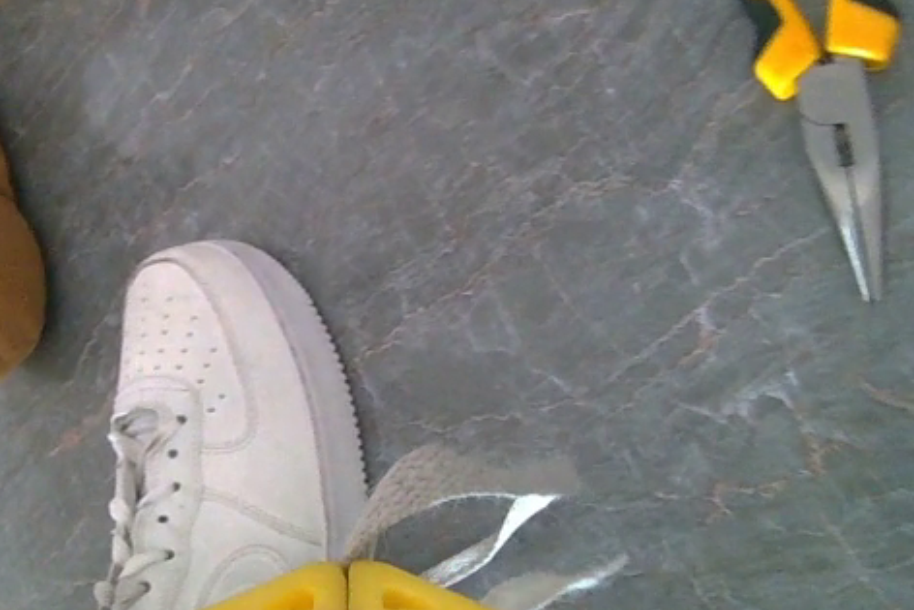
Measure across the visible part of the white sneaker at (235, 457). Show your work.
Actual span ~ 10.4 cm
Endpoints: (114, 444), (364, 472)
Apparent span = sqrt((364 - 114)**2 + (472 - 444)**2) = 252 px
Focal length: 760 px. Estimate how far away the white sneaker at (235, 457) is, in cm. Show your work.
Depth = focal length * actual span / apparent span = 760 * 10.4 / 252 = 31.4 cm
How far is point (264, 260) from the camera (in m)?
0.346
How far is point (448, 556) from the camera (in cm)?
28.5
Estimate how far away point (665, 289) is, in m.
0.255
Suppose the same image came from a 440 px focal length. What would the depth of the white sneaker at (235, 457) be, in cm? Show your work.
Depth = focal length * actual span / apparent span = 440 * 10.4 / 252 = 18.2 cm
